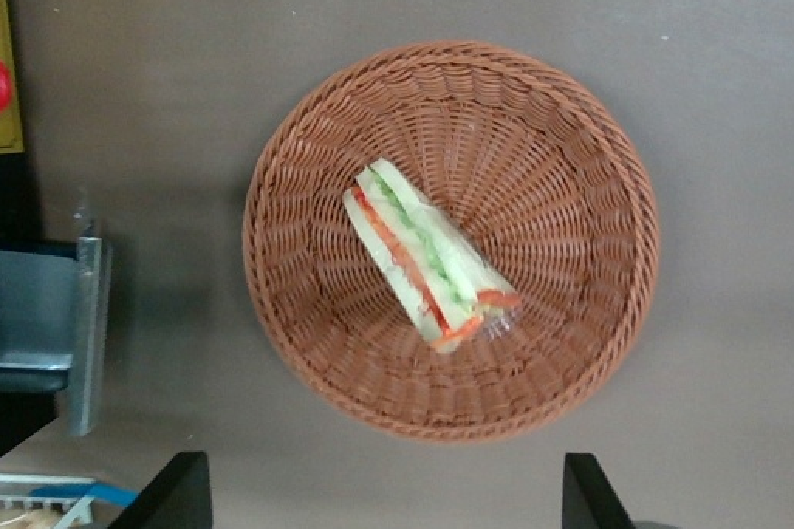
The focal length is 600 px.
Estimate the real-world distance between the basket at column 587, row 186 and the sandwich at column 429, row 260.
5.5 inches
